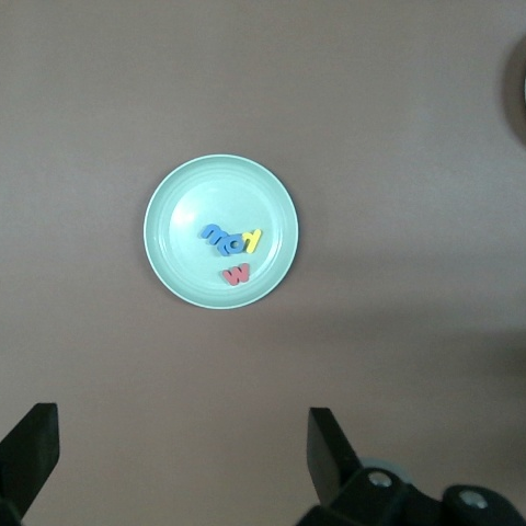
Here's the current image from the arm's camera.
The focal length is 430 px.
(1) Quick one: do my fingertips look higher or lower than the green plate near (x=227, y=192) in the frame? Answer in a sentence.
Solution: In the frame, the fingertips appear lower than the green plate near (x=227, y=192).
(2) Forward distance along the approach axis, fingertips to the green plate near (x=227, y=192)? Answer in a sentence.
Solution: The forward distance from the fingertips along the gripper's axis to the green plate is 41 cm.
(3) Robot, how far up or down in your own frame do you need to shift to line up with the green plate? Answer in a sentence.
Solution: In the wrist camera image, the vertical offset of the green plate from the gripper's pointing line is 13 cm up.
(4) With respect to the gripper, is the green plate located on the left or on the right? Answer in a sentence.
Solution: To grasp the green plate, the jaws have to slide right.
